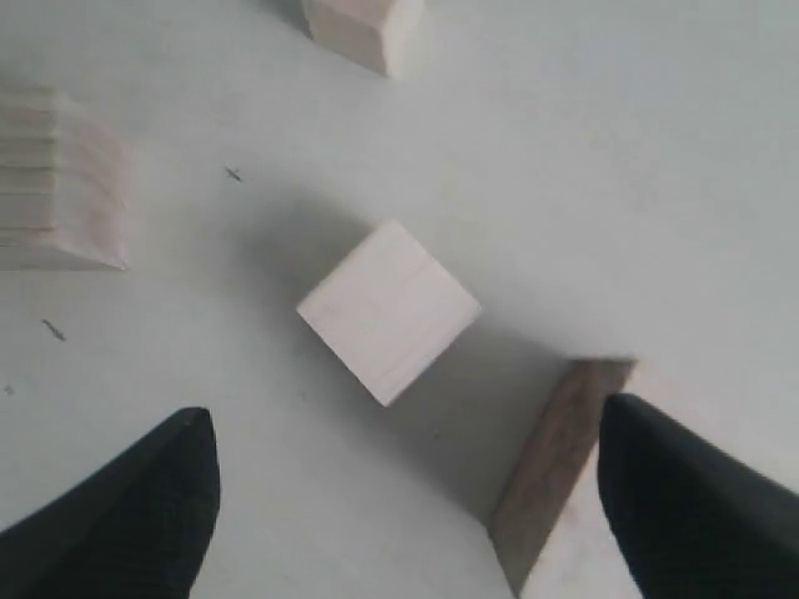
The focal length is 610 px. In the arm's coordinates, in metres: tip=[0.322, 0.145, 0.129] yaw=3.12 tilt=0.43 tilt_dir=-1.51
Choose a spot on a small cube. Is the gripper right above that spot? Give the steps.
Small cube: pixel (390, 308)
Where the gripper would land: (406, 387)
Error right in the picture ~ -0.007 m
Error up in the picture ~ 0.028 m
Picture right, in the arm's axes = (cos(yaw), sin(yaw)) = (cos(3.12), sin(3.12)) = (-1.000, 0.022)
Picture up, in the arm's axes = (-sin(yaw), cos(yaw)) = (-0.022, -1.000)
Move = error right * picture right + error up * picture up = -0.007 * (-1.000, 0.022) + 0.028 * (-0.022, -1.000) = (0.006, -0.028) m
New position = tip + move = (0.322, 0.145) + (0.006, -0.028) = (0.328, 0.117) m
Length of the move = sqrt(0.006**2 + (-0.028)**2) = 0.029 m
Lined up (within 0.02 m)? 0.029 >= 0.02, so no
